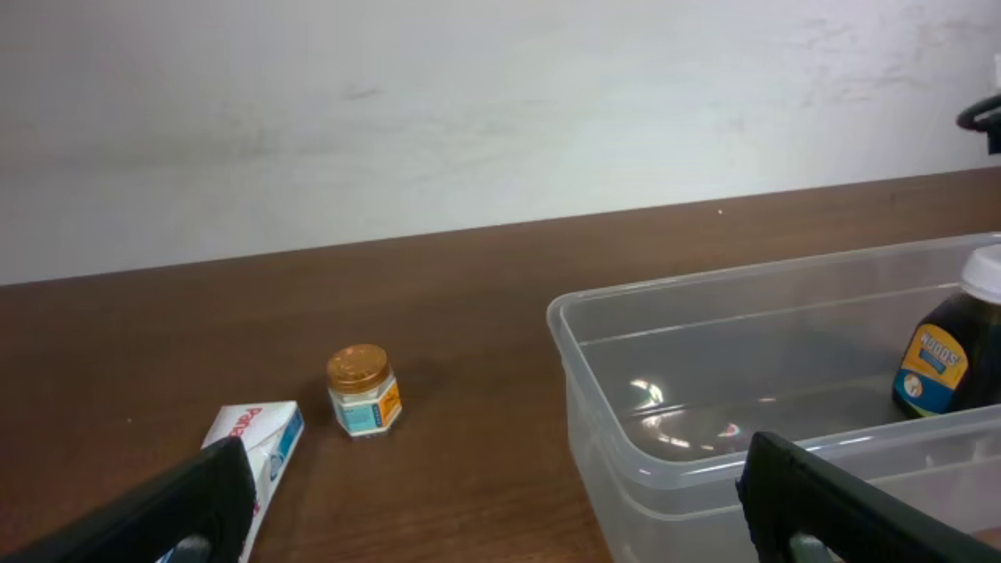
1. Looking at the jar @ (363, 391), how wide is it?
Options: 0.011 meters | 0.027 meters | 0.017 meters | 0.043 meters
0.043 meters
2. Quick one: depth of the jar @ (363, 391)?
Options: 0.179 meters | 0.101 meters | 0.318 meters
0.318 meters
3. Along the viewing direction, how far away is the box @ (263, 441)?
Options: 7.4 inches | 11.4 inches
11.4 inches
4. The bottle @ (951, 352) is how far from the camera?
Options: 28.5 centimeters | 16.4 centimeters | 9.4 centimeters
28.5 centimeters
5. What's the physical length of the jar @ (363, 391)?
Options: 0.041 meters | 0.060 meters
0.060 meters
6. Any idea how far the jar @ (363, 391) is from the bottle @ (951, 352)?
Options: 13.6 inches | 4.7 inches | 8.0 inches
13.6 inches
